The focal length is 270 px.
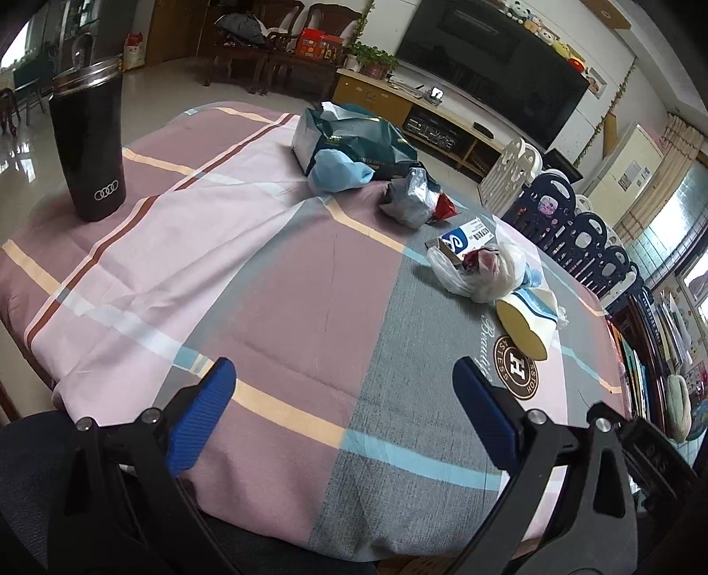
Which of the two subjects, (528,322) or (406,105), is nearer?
(528,322)

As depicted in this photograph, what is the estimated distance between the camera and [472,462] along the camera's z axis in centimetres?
16.8

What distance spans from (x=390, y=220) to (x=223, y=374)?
0.903ft

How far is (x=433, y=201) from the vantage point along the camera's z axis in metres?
0.295

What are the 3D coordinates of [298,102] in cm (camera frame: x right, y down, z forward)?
(-37.2, -155.5, 193.2)

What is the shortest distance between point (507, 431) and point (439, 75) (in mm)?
2680

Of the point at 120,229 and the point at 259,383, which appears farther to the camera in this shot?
the point at 120,229

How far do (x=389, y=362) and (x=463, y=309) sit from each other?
0.394ft

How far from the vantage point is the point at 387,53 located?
175.0 centimetres

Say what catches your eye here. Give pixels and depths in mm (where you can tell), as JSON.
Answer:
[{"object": "white plastic bag", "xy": [482, 271], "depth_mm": 256}, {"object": "tipped paper cup", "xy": [526, 318], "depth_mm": 252}, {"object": "light blue wad", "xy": [338, 174], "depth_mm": 263}, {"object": "black tumbler", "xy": [90, 145]}, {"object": "blue-and-white box", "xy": [469, 234], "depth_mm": 334}, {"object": "dark green bag", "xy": [354, 134], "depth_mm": 306}]

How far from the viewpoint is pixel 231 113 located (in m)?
0.388

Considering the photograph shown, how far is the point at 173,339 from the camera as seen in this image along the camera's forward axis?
0.513ft

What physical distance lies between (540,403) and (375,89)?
222.9 cm

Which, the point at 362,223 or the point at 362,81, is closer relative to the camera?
the point at 362,223

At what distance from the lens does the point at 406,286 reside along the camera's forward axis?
10.35 inches

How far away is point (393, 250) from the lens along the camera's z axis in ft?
0.950

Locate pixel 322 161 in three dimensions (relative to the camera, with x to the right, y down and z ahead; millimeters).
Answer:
(-20, -125, 257)

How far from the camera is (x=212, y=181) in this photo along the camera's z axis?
26.8cm
